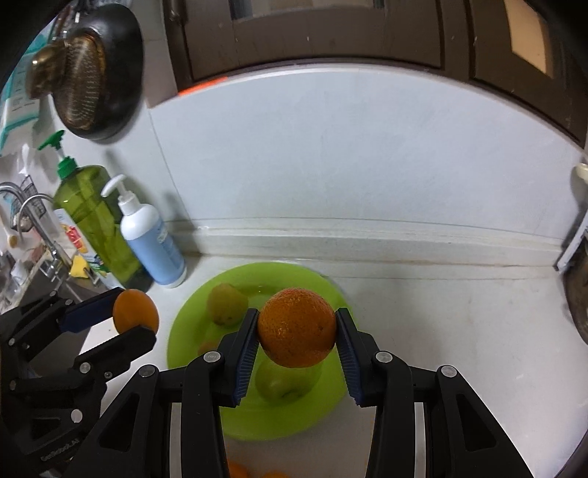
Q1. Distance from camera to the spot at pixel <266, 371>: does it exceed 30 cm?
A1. no

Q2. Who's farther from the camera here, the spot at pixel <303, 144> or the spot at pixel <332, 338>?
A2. the spot at pixel <303, 144>

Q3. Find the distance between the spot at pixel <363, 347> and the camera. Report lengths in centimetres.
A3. 8.3 cm

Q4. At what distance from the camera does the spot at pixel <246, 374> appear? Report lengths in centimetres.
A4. 8.0 cm

